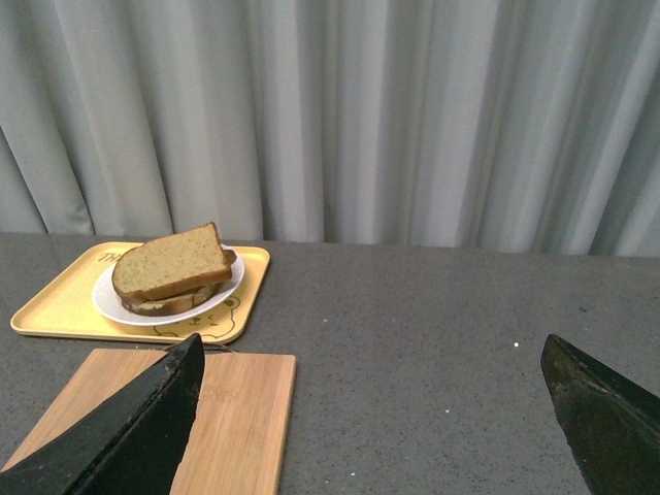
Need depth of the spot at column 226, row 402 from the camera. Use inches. 16.2 inches
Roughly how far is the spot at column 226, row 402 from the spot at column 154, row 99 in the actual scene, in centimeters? 48.1 centimeters
